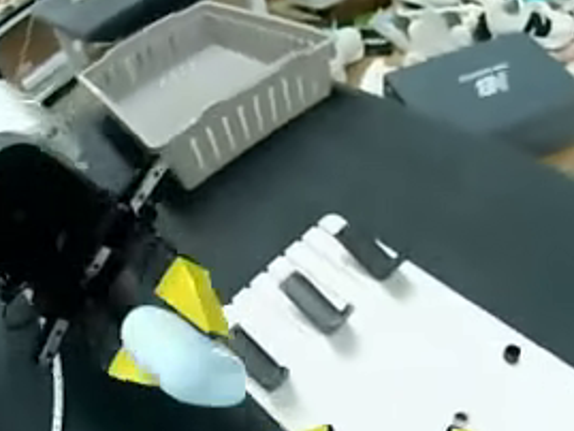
Q: Estimate how far from the lens the spot at pixel (395, 316) is.
1: 32 cm 2: 62 cm
A: 1: 32 cm
Q: Checking: how far is the spot at pixel (406, 112) from my camera right now?
1: 26 cm 2: 96 cm 3: 49 cm 4: 13 cm
A: 3: 49 cm
Q: Tell me whether the spot at pixel (218, 92) is closer to the camera than the spot at pixel (263, 331).
1: No 2: Yes
A: 1: No
Q: Work out how far the spot at pixel (359, 259) is from the camera's viewpoint.
1: 3 cm 2: 34 cm 3: 7 cm 4: 16 cm
A: 2: 34 cm
Q: What's the as-the-crow-flies distance from the spot at pixel (263, 331) to the spot at pixel (395, 316)?
1: 7 cm 2: 5 cm 3: 10 cm
A: 3: 10 cm
